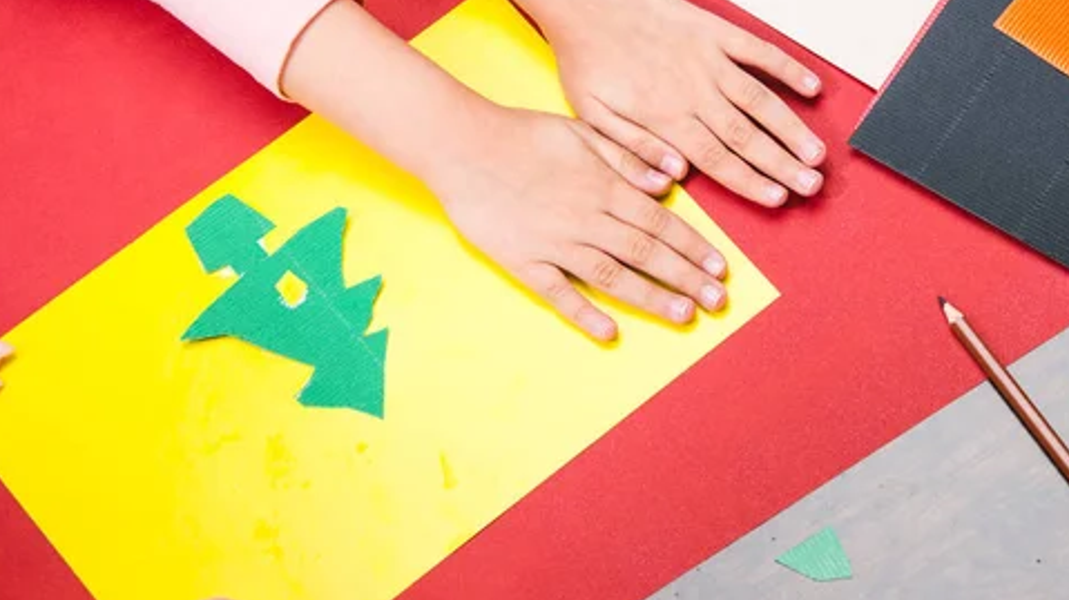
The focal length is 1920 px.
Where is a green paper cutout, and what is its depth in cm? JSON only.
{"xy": [297, 322], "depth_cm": 86.1}
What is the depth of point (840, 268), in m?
0.841
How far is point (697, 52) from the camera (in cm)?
86.5
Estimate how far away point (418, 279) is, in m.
0.862
